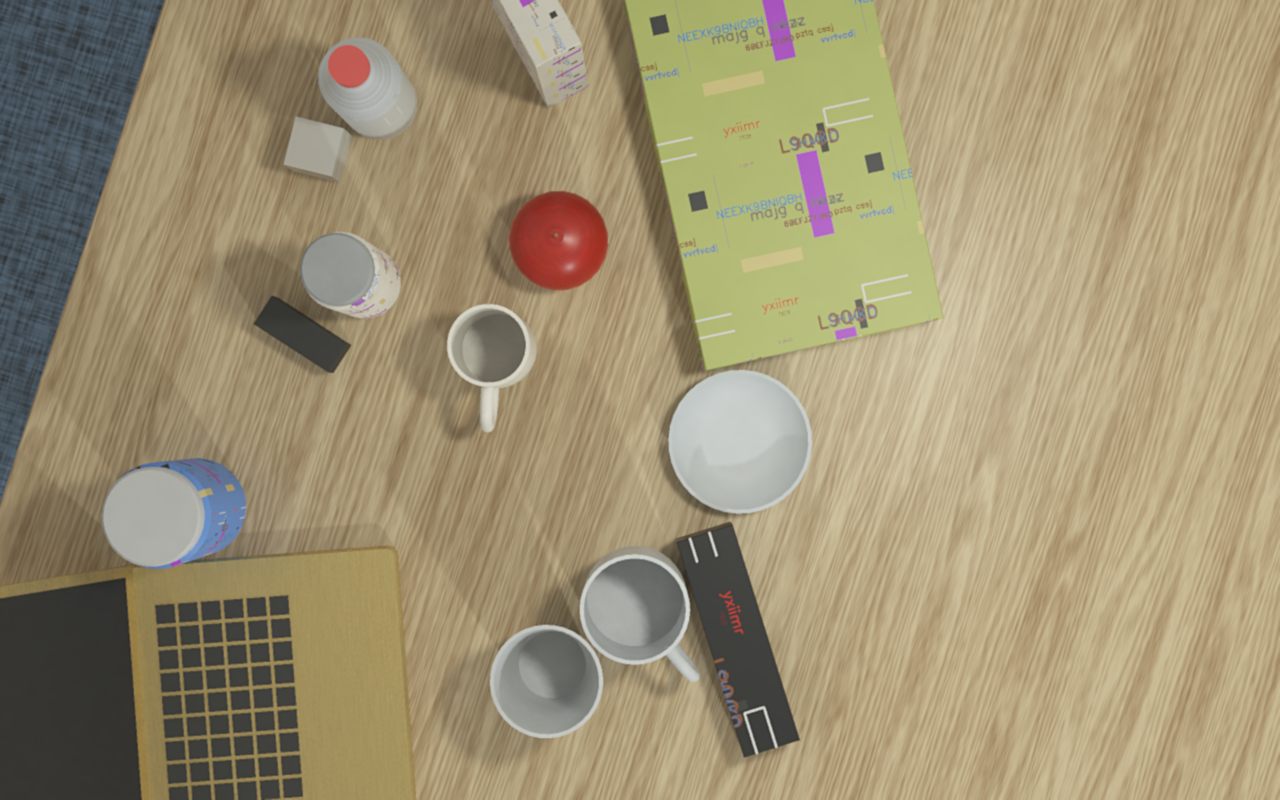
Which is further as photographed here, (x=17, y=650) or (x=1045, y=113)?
(x=1045, y=113)

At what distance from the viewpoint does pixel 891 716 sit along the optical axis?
1.476 meters

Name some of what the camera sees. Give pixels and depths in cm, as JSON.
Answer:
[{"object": "block", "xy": [302, 334], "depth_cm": 145.3}, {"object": "cup", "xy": [546, 681], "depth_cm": 147.3}]

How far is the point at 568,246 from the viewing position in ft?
4.610

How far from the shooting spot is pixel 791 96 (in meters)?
1.423

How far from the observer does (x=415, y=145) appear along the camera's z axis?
1479 millimetres

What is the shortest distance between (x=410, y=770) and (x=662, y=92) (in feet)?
1.956

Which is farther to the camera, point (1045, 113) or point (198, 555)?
point (1045, 113)

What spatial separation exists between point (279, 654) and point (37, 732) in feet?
0.658

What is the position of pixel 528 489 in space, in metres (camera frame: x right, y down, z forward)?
(-0.094, 0.075, 1.478)

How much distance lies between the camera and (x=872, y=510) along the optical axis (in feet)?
4.847

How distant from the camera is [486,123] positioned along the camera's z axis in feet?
4.854

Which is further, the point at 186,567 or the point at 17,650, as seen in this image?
the point at 186,567

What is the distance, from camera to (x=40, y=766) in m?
1.361

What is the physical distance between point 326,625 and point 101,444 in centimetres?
24.4

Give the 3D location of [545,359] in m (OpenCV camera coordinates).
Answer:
(-0.079, -0.034, 1.478)

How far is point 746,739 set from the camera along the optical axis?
4.711ft

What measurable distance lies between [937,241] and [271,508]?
0.603 meters
